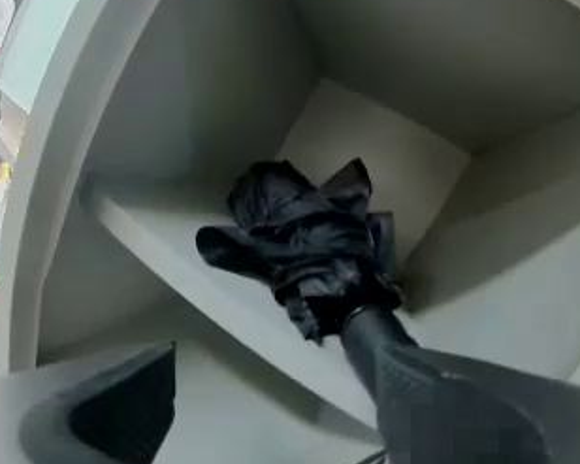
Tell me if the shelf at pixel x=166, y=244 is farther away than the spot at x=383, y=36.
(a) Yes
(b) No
b
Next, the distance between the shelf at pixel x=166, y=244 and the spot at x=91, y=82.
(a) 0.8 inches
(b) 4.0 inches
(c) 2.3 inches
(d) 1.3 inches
b
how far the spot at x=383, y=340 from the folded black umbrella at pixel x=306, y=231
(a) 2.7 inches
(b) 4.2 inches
a
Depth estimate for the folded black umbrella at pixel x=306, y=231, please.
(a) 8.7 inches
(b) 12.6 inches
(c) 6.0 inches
c
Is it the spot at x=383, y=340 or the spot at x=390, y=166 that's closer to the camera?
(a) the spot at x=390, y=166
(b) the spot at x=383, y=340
b
